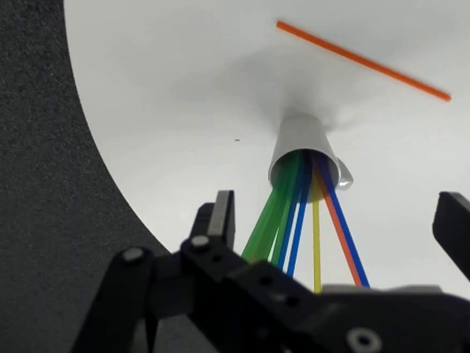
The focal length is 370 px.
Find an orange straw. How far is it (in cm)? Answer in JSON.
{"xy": [281, 25], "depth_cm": 44.5}
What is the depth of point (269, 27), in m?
0.448
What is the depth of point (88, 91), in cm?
51.2
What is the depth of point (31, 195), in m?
1.657
